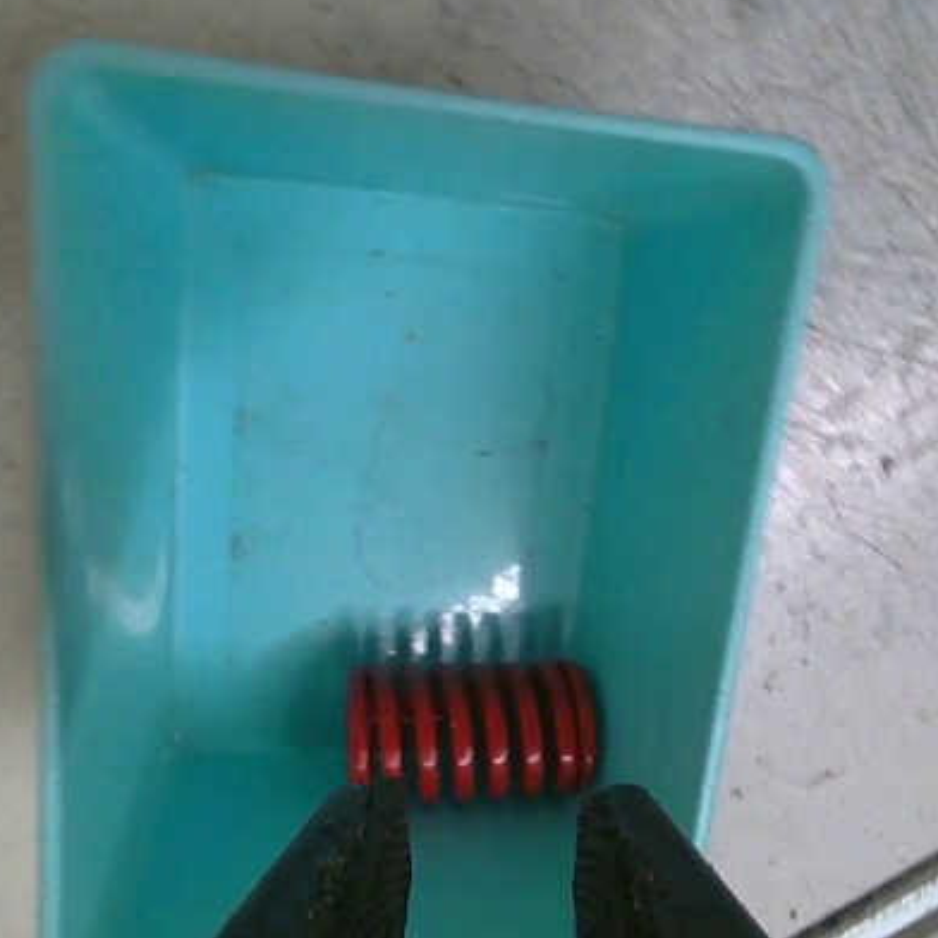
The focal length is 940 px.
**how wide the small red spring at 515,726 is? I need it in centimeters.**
2.6 cm

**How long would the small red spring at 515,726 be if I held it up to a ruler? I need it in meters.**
0.051 m

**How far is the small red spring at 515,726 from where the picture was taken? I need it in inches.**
7.7 in

